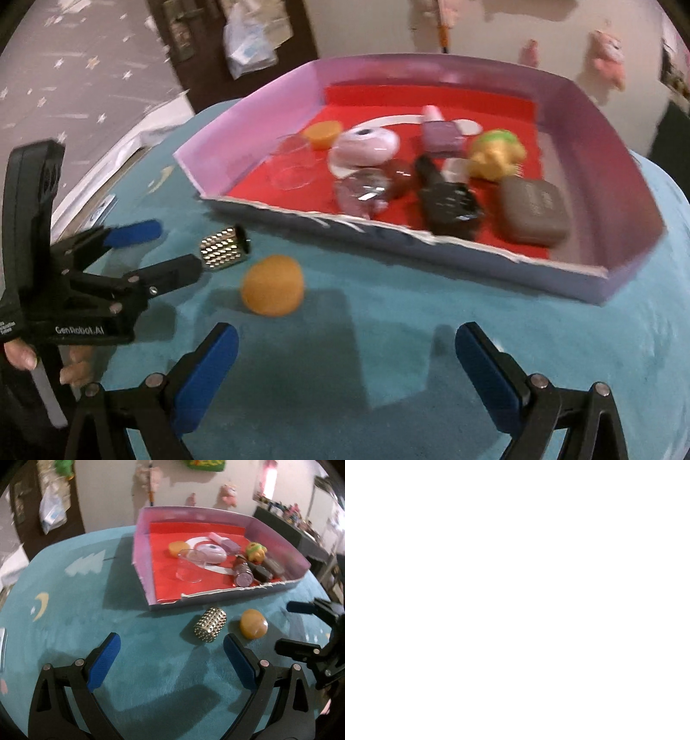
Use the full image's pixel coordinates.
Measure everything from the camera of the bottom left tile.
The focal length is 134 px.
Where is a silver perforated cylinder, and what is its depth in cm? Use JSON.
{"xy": [210, 628], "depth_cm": 12.2}
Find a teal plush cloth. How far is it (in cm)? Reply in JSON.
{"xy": [86, 610], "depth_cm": 14.9}
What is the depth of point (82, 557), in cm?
22.7
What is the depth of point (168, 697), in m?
0.095
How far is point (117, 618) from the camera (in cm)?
14.6
